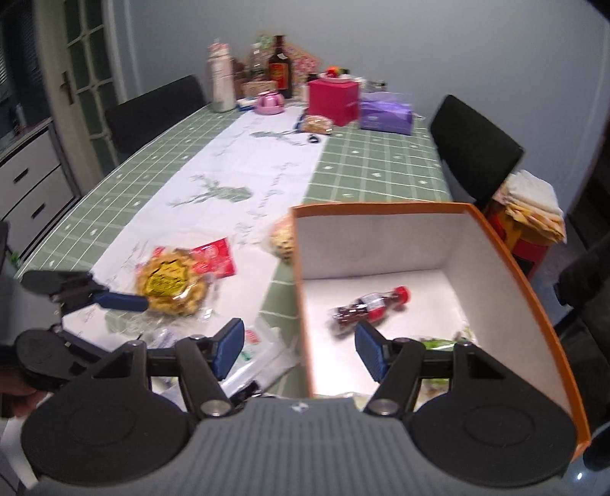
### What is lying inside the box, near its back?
A small cola bottle with a red cap

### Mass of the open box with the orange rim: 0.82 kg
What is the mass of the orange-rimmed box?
The orange-rimmed box has a mass of 0.82 kg.

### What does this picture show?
A robot gripper is held over a table with snack packets and an open white box with an orange rim.

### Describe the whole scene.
A black gripper with blue tips reaches over a long table covered with a green checked cloth and a white runner. An open box holding a bottle and a green packet sits on the right, with snack packets to its left. Bottles and boxes stand at the far end, with black chairs around the table and a grey wall behind.

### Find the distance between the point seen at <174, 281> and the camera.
about 0.315 metres

